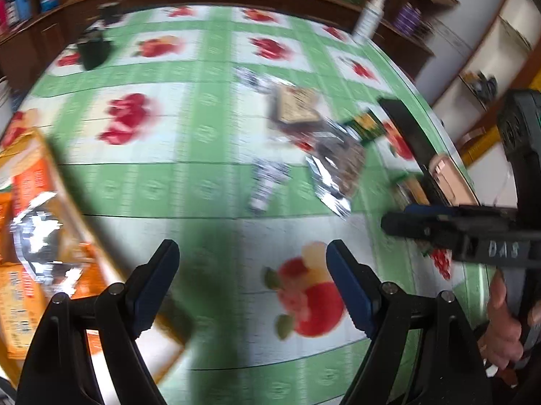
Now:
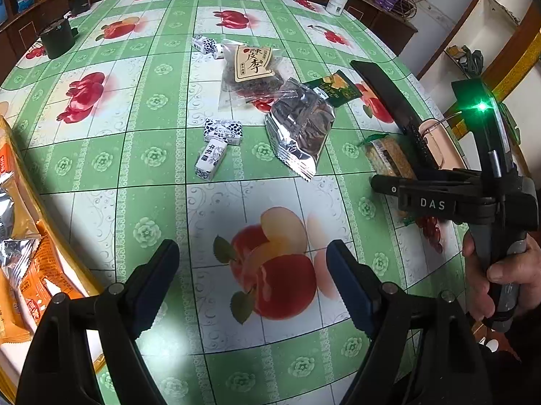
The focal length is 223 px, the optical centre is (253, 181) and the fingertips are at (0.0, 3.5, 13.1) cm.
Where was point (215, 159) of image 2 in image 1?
[265, 197]
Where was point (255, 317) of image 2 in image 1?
[293, 335]
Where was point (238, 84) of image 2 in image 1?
[284, 124]
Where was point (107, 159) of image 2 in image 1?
[158, 187]
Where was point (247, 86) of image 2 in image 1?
[291, 126]
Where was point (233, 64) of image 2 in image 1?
[278, 103]
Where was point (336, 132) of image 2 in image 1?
[365, 171]
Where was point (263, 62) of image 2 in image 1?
[308, 105]
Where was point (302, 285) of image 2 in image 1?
[334, 308]
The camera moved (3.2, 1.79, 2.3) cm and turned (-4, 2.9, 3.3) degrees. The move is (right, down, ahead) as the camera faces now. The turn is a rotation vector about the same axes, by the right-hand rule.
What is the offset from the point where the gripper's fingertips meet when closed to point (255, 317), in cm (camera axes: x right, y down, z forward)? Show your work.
Same point in image 1: (293, 335)
Lens distortion: too large to triangulate
Estimated depth ~ 14.1 cm
Right of the camera ~ 0.2 cm
Down from the camera ~ 9.9 cm
From the fingertips = (right, down, depth) - fingertips = (0.2, 9.9, 14.1) - (0.0, 3.5, 13.1) = (0.2, 6.4, 1.0) cm
Would closing now pinch that exact spot? no
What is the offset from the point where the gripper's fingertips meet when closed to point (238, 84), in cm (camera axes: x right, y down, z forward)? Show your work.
Same point in image 1: (284, 124)
Lens distortion: small
Without the rotation = (284, 124) rotated by (4, -2.9, -3.3) degrees = (269, 106)
Parallax in x = 269 - 238 = 31 px
Pixels from centre = 269 - 253 = 16 px
Depth = (focal length * move right - pixels from centre * move ahead) / parallax = (223 * 3.2 - 16 * 2.3) / 31 = (713.6 - 36.8) / 31 = 676.8 / 31 = 21.8 cm
Right of the camera ~ -1.5 cm
Down from the camera ~ -10.2 cm
From the fingertips = (right, down, depth) - fingertips = (-1.5, -10.2, 21.8) - (0.0, 3.5, 13.1) = (-1.5, -13.7, 8.7) cm
Would closing now pinch that exact spot? no
